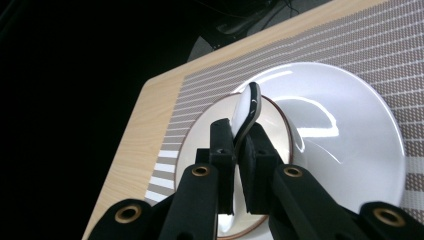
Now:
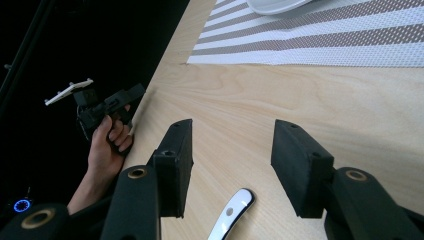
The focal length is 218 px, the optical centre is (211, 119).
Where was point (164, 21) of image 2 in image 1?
[91, 128]
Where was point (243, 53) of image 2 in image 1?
out of view
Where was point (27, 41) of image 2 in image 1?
out of view
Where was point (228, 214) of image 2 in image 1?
out of view
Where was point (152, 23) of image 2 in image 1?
[77, 132]
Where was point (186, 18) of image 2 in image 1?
[120, 163]
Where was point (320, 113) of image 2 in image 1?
out of view
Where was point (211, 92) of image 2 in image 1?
out of view
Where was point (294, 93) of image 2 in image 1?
out of view
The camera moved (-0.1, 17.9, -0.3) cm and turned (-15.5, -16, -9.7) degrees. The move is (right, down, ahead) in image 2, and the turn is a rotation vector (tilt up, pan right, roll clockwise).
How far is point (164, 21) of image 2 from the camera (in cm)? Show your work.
In image 1: (91, 128)
Lens distortion: small
With the camera's turn undone = (91, 128) rotated by (15.5, 16, 9.7) degrees = (164, 56)
Disparity in y = 56 − 21 = 35 px
Pixels from centre = 56 − 119 = -63 px
Depth = (focal length × move down − pixels from centre × move ahead) / disparity = (218 × 17.9 − (-63) × (-0.3)) / 35 = (3902.2 − 18.9) / 35 = 3883.3 / 35 = 111.0 cm
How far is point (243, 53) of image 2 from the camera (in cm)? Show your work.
In image 1: out of view, so can't triangulate
Estimated depth ≈ 24.7 cm
